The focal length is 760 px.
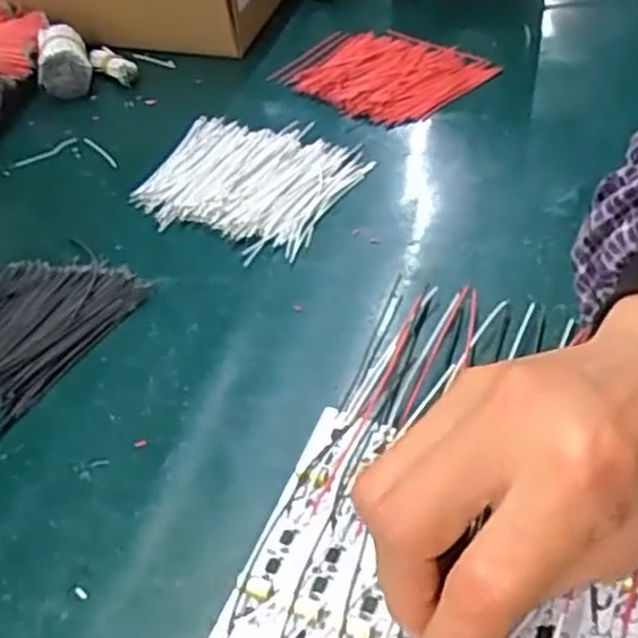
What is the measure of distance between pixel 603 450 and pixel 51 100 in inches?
18.02

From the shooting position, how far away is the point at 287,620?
256 mm

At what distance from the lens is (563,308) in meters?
0.343

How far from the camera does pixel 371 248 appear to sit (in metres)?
0.386

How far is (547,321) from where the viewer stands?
34.1 centimetres

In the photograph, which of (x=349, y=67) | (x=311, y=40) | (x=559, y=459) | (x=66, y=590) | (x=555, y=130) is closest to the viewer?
(x=559, y=459)

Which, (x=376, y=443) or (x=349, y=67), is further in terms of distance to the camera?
(x=349, y=67)

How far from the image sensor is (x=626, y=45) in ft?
1.692

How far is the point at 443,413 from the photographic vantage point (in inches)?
8.98

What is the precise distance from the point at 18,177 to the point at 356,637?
349mm

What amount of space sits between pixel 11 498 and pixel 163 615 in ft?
0.270

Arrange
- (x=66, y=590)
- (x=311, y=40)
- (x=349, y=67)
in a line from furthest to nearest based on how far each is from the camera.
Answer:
(x=311, y=40) > (x=349, y=67) > (x=66, y=590)

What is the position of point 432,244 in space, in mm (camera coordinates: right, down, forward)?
(57, -38, 379)

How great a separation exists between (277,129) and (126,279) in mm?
144

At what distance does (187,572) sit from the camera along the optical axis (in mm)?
277

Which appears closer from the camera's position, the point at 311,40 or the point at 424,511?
the point at 424,511

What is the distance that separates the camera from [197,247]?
1.306ft

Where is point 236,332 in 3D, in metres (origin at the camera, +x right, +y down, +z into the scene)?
(-0.038, 0.006, 0.352)

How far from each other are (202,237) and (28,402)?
0.125 meters

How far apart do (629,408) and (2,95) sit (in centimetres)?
45.1

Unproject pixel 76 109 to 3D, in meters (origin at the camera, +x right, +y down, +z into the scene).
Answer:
(-0.169, -0.146, 0.514)

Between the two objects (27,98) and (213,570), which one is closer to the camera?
(213,570)

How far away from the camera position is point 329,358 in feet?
1.097
